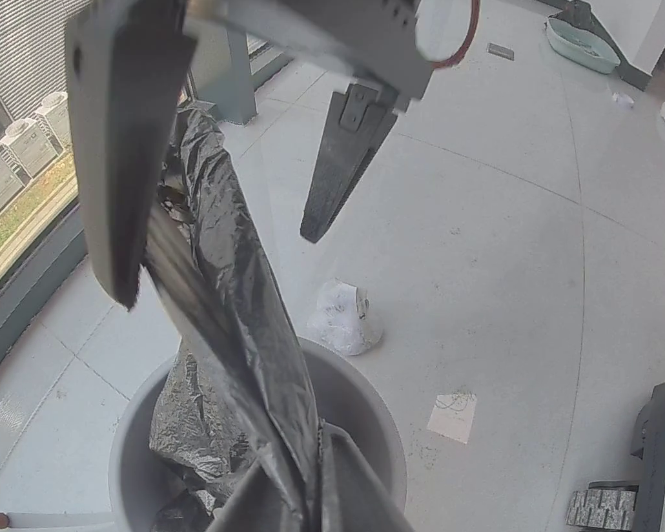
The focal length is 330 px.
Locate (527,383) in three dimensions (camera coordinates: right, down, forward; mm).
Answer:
(319, 189, 494)

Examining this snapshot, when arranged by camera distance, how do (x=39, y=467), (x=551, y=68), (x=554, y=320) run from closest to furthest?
(x=39, y=467)
(x=554, y=320)
(x=551, y=68)

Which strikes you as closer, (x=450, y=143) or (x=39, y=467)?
(x=39, y=467)

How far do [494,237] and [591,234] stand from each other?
0.886 feet

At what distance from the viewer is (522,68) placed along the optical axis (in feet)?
3.67

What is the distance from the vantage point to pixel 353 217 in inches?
25.60

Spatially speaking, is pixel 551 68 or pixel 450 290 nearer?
pixel 450 290

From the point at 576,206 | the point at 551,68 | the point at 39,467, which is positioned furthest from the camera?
the point at 551,68

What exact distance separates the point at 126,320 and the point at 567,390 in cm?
75.6

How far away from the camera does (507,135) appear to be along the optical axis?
2.767 feet

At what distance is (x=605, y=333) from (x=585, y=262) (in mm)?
160

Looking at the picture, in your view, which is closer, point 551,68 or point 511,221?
point 511,221

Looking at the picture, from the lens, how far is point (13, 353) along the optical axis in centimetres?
44.2

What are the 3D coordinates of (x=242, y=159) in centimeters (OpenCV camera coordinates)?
(-20.3, -24.5, 72.8)

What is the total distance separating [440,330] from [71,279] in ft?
2.23

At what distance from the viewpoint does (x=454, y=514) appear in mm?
391

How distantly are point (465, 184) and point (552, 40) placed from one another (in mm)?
1314

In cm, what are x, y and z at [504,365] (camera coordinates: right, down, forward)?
(28.1, 16.0, 50.9)

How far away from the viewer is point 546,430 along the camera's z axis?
1.484ft

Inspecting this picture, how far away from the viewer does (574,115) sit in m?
0.96

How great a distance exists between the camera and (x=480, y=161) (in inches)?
30.31

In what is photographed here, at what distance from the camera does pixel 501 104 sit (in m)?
0.94

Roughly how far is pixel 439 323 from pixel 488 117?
2.225 ft
